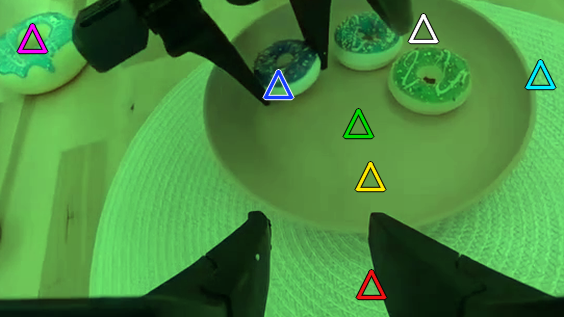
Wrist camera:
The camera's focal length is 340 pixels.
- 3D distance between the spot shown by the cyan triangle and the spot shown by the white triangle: 8.2 cm
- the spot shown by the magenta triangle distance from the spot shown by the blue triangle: 23.1 cm
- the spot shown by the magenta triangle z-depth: 29.1 cm
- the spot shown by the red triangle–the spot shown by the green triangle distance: 10.0 cm
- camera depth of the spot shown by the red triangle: 17.2 cm
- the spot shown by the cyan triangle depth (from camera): 22.1 cm
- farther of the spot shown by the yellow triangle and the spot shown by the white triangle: the spot shown by the white triangle
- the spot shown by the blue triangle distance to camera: 21.9 cm
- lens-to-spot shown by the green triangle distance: 21.8 cm
